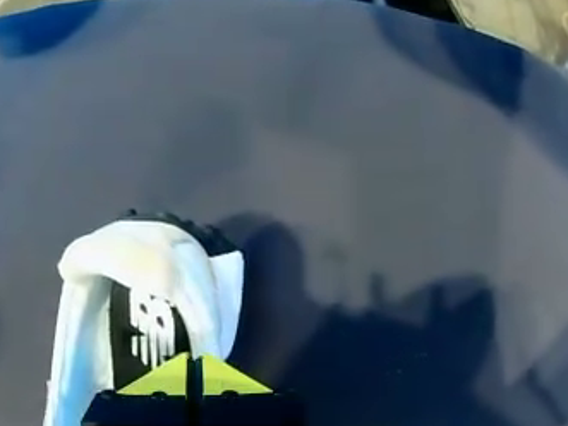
I'm trying to tell which is farther from the camera, the spot at pixel (193, 304) or the spot at pixel (268, 131).
the spot at pixel (268, 131)
I'd like the distance from the camera to the spot at pixel (119, 86). No need to be exact.
11 inches
What's the camera depth reading for the spot at pixel (265, 404)? No need to be exact.
3 inches
The spot at pixel (374, 155) is how far from the camera? No need to be exact.
10 inches
What is the distance between the camera and the spot at pixel (421, 311)? No need to be exact.
9 inches
